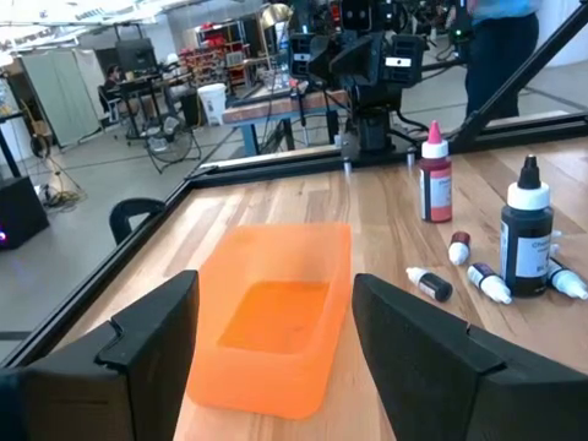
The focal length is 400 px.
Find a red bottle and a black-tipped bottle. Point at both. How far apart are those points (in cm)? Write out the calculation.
Red bottle: pixel (434, 164), depth ≈ 45.5 cm
Black-tipped bottle: pixel (527, 213), depth ≈ 31.0 cm
Gap across the image ≈ 6.0 cm
Depth gap = 45.5 - 31.0 = 14.5 cm
Total distance = sqrt(gap across the image^2 + depth gap^2) = sqrt(6.0^2 + 14.5^2) = 15.7 cm
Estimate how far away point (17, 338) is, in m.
1.98
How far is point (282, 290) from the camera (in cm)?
42.2
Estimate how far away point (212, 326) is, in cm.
38.3
